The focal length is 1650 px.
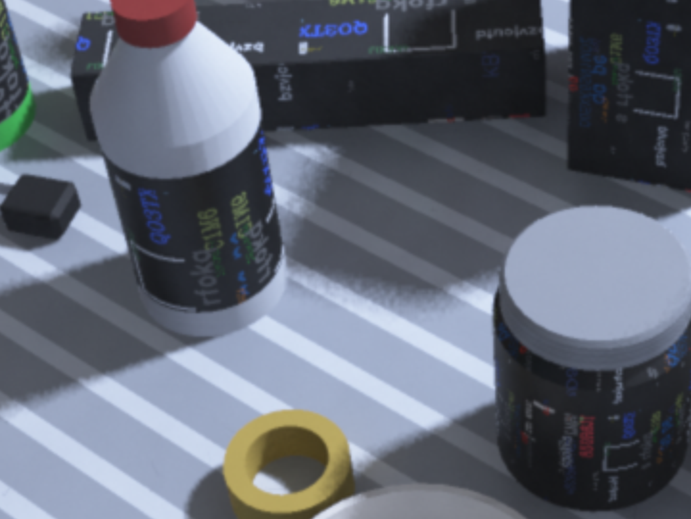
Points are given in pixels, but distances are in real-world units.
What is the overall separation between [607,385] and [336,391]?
143 millimetres

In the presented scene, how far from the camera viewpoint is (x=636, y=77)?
685 mm

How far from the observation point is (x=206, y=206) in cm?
63.6

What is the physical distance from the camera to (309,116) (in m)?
0.765

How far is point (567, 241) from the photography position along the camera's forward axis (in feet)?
1.883

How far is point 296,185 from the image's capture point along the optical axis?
0.747 meters

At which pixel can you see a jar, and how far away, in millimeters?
(595, 358), 546 millimeters

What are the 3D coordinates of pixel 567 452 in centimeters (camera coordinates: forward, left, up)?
(58.2, -7.8, -6.8)

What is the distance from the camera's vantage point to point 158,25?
59.3cm

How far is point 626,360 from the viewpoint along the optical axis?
21.54 inches

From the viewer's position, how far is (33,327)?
2.300 ft

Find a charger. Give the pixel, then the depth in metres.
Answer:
(35,204), 0.730 metres

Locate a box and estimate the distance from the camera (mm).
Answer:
(367,56), 740 mm

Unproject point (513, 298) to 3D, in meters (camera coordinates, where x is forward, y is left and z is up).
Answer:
(0.558, -0.057, -0.013)

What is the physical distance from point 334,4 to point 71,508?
0.890 ft
